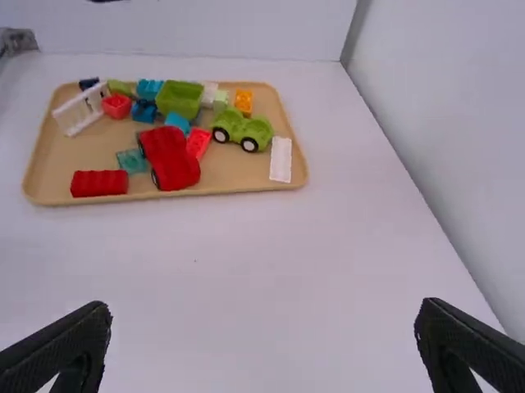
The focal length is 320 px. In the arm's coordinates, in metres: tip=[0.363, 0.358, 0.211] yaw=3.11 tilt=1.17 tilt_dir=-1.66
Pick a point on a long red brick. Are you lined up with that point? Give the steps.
Long red brick: pixel (99, 183)
Going straight down, the gripper lands: below the image
Gap right in the image ~ -0.180 m
Gap up in the image ~ 0.242 m
Image right, in the arm's axes = (cos(yaw), sin(yaw)) = (cos(3.11), sin(3.11)) = (-1.000, 0.032)
Image up, in the arm's axes = (-sin(yaw), cos(yaw)) = (-0.032, -1.000)
Move = gap right * image right + gap up * image up = -0.180 * (-1.000, 0.032) + 0.242 * (-0.032, -1.000) = (0.172, -0.248) m
New position = tip + move = (0.363, 0.358) + (0.172, -0.248) = (0.535, 0.110) m
Distance to move = sqrt(0.172**2 + (-0.248)**2) = 0.302 m
Lined up (within 0.02 m)? 0.302 >= 0.02, so no
